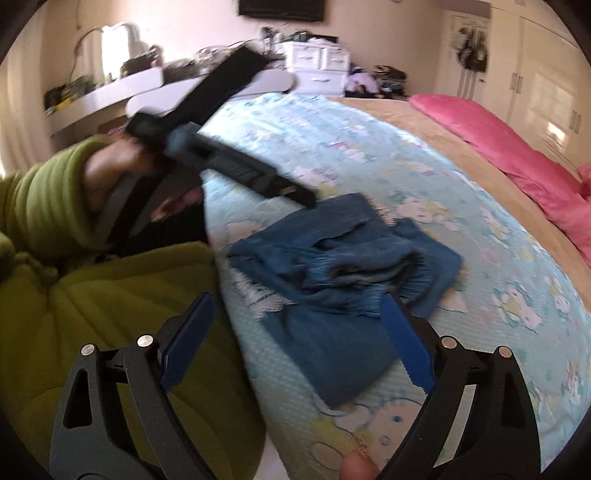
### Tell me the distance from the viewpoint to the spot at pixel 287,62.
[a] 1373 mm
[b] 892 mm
[a]

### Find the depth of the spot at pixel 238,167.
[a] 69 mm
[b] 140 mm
[b]

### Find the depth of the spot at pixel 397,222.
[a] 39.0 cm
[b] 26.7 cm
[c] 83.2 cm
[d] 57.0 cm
[b]

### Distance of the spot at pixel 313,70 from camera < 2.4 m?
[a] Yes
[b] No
[a]

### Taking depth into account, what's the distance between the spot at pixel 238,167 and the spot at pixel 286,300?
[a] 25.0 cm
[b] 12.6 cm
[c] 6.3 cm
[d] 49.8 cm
[b]

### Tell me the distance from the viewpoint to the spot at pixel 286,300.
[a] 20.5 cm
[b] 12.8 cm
[a]

